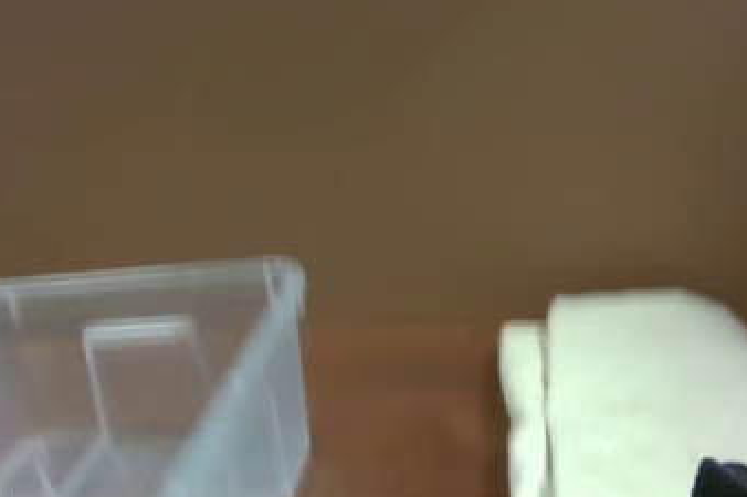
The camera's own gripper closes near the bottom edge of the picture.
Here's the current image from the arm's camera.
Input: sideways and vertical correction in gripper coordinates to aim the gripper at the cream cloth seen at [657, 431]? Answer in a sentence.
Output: In the gripper's own frame, pointing the fingers straight at the cream cloth seen at [657, 431] calls for a shift of 17 centimetres to the right and 21 centimetres down.
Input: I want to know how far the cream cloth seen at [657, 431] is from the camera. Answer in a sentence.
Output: The camera is 41 centimetres from the cream cloth seen at [657, 431].
